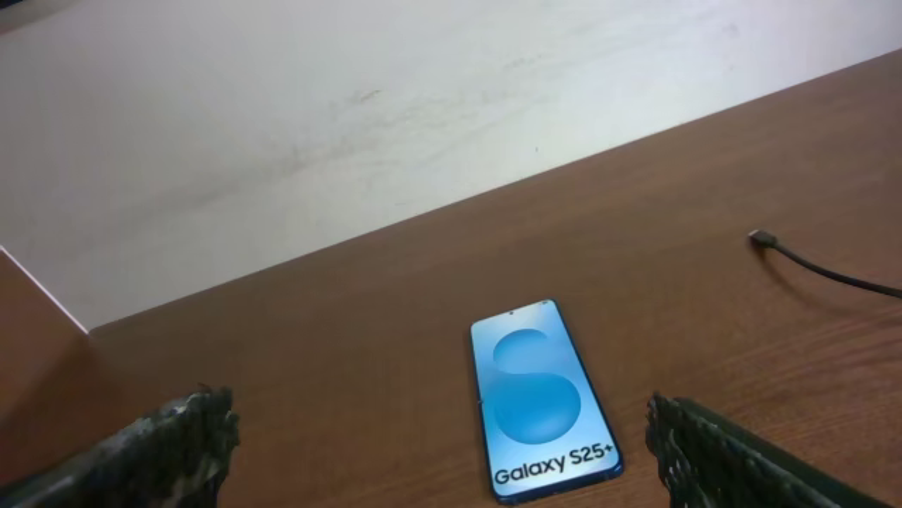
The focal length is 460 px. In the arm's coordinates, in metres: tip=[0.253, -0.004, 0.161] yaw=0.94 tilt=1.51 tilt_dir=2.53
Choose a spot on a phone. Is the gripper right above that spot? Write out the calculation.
Phone: at (553, 450)
Going straight down, the gripper lands: below the picture
Offset right in the picture ≈ 0.006 m
Offset up in the picture ≈ 0.109 m
Picture right, in the arm's axes = (cos(yaw), sin(yaw)) = (cos(0.94), sin(0.94)) = (0.590, 0.808)
Picture up, in the arm's axes = (-sin(yaw), cos(yaw)) = (-0.808, 0.590)
Move = offset right · picture right + offset up · picture up = 0.006 · (0.590, 0.808) + 0.109 · (-0.808, 0.590) = (-0.085, 0.069) m
New position = tip + move = (0.253, -0.004) + (-0.085, 0.069) = (0.168, 0.065) m
Distance to move = √((-0.085)² + 0.069²) = 0.109 m
Lined up (within 0.02 m)? 0.109 ≥ 0.02, so no
